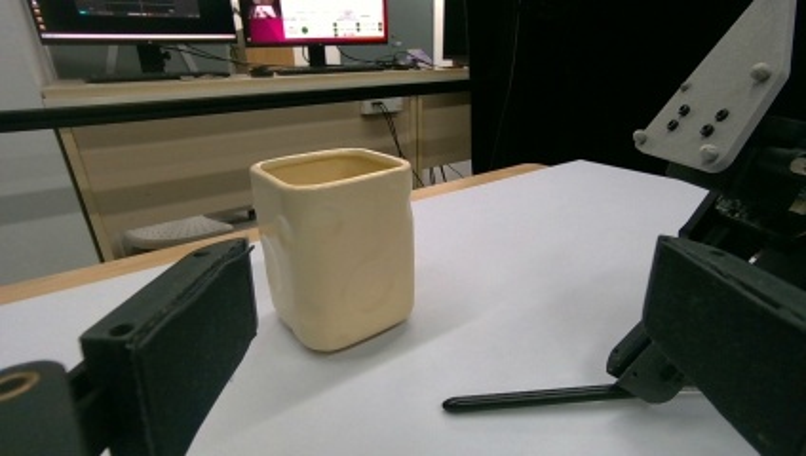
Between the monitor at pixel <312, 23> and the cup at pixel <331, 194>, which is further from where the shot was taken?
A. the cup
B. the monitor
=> B
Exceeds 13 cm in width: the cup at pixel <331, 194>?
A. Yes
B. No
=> B
